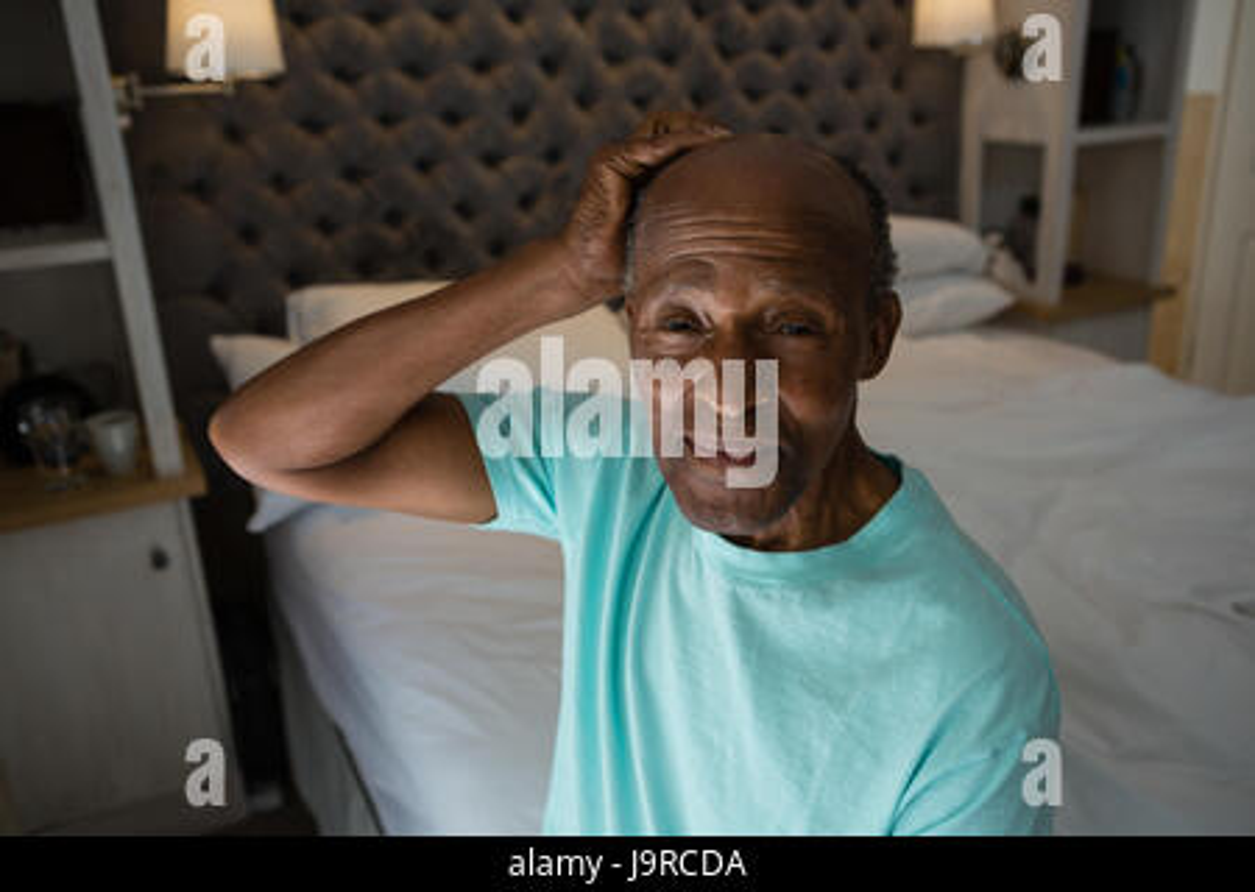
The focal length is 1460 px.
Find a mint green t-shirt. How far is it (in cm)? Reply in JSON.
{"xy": [773, 664], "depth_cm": 116.2}
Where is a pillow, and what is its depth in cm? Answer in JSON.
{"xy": [525, 349], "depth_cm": 235.6}
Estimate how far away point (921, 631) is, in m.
1.10
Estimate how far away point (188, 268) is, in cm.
261.9
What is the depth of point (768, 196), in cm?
103.0
